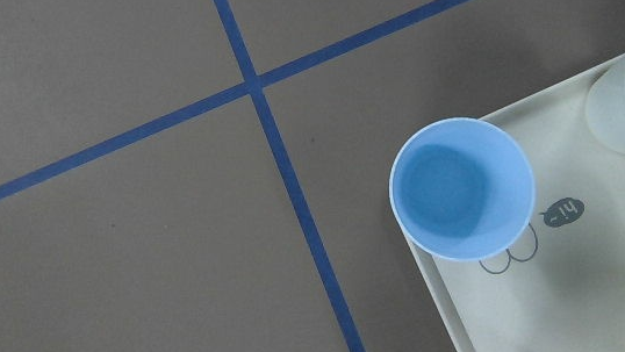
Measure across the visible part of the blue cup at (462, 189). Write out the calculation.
Real size ≈ 8.3 cm
Opposite edges: (439, 121), (485, 258)
Size in the image = √((485 - 439)² + (258 - 121)²) = 145 px
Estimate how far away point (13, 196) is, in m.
0.41
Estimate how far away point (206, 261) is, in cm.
38.5
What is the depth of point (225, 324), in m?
0.38
